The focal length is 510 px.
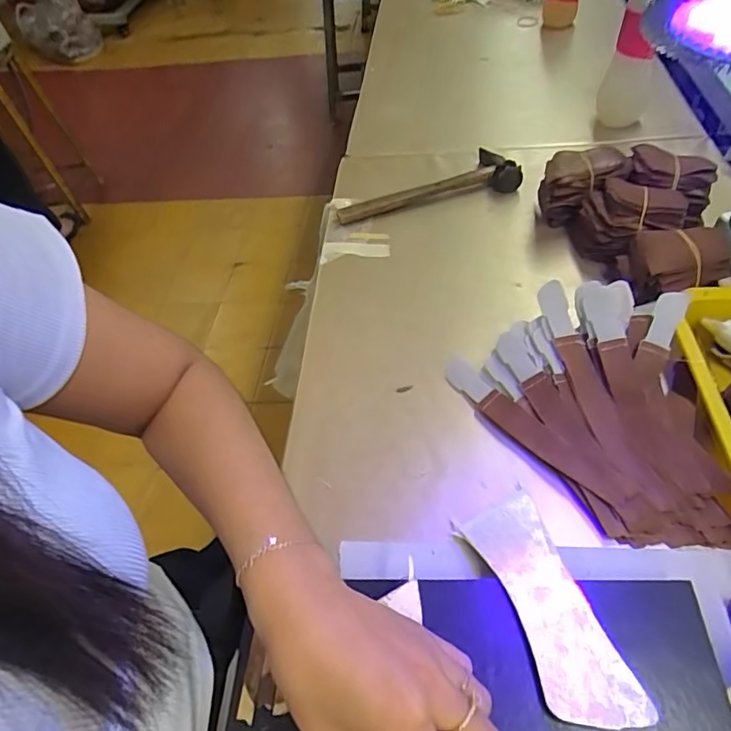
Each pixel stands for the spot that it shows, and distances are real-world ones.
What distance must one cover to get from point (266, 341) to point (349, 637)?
4.625 ft

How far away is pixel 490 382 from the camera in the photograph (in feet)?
1.552

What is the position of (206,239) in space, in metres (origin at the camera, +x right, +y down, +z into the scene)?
(-0.543, -0.431, 1.806)

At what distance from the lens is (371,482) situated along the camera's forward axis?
43.5cm

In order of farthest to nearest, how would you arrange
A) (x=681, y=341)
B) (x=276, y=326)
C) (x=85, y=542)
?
(x=276, y=326)
(x=681, y=341)
(x=85, y=542)

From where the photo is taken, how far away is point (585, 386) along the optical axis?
43.5 centimetres

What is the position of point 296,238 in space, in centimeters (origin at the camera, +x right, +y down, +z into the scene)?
(-23.2, -42.8, 176.2)

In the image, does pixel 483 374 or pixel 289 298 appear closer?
pixel 483 374

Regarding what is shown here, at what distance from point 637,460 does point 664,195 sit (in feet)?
1.072

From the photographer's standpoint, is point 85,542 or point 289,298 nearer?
point 85,542

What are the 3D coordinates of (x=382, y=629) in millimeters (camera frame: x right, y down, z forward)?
(8, 132, 252)

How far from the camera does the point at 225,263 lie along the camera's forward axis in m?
1.750

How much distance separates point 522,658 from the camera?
0.315 metres

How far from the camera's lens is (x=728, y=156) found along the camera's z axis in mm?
634

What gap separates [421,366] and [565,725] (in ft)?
1.026

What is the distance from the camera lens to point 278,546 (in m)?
0.277

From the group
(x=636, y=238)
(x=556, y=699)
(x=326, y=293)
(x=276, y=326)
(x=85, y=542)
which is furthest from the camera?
(x=276, y=326)

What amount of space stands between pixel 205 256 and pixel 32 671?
5.573ft

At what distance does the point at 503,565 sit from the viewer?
35.5 centimetres

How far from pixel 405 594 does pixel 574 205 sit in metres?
0.478

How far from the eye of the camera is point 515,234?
2.038 feet

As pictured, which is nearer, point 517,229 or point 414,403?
point 414,403

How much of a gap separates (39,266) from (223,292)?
4.841ft
